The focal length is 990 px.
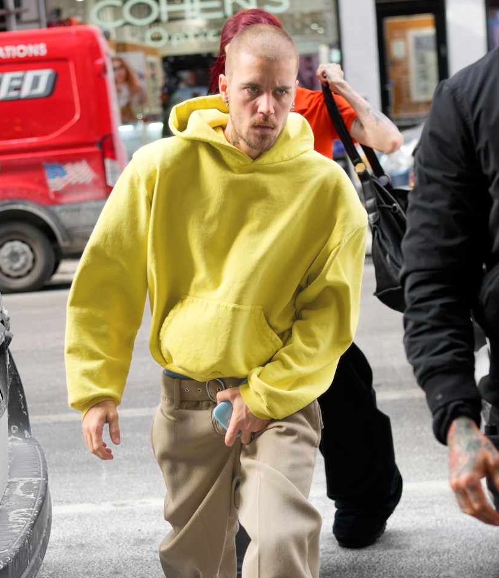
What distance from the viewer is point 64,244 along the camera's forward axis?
1057 centimetres

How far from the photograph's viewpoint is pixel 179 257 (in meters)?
2.58

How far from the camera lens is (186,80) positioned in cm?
1574

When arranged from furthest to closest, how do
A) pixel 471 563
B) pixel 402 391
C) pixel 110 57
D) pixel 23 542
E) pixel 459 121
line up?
pixel 110 57
pixel 402 391
pixel 471 563
pixel 23 542
pixel 459 121

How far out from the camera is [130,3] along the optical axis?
626 inches

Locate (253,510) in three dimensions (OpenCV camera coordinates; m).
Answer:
(0.01, 0.53, 2.38)

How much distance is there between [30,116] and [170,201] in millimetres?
8356

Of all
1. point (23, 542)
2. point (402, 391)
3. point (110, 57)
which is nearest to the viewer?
point (23, 542)

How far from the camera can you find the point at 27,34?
1041 cm

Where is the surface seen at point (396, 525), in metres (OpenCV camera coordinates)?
(0.56, 0.90, 3.78)

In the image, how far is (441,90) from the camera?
1885 mm

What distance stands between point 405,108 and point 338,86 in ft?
46.7

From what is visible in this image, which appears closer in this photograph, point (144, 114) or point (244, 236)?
point (244, 236)

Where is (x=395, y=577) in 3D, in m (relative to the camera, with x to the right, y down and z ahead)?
(0.49, 0.97, 3.34)

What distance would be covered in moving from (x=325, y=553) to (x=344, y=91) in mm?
1649

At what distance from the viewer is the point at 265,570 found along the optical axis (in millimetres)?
2254

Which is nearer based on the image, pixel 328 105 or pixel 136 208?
pixel 136 208

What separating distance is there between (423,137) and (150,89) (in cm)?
1400

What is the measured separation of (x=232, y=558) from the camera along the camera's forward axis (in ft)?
9.18

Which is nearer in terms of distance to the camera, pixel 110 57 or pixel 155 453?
pixel 155 453

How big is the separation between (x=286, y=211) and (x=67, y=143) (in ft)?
27.2

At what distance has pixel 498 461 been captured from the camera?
1.78m

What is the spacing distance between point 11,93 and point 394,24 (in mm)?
8842
